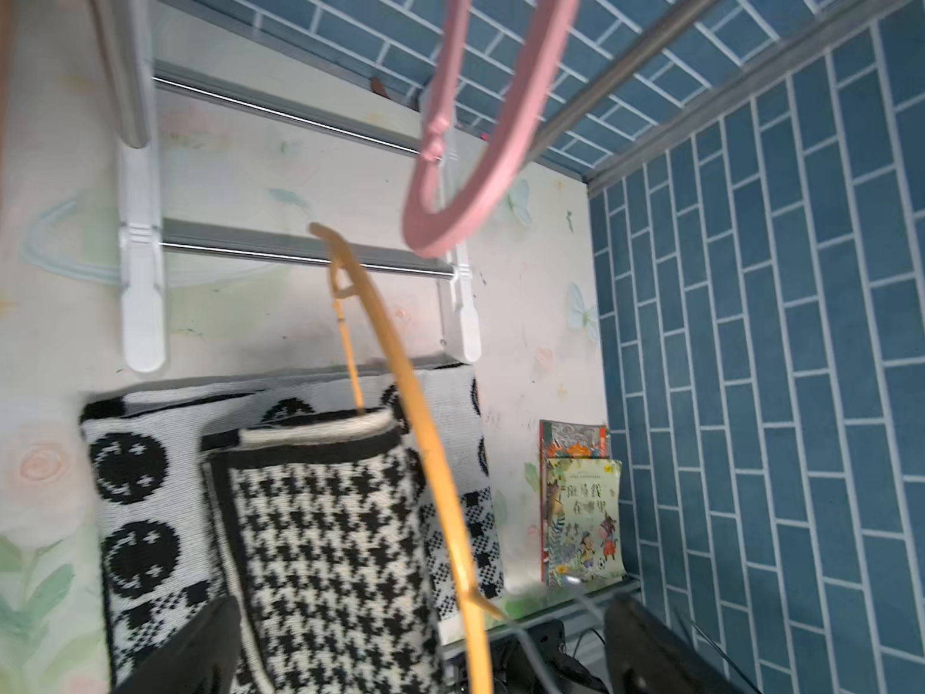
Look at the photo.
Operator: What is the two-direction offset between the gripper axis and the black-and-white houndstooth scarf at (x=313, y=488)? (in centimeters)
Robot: 8.2 to the left, then 11.9 down
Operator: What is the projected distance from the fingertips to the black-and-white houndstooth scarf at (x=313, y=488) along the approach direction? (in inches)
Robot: 6.3
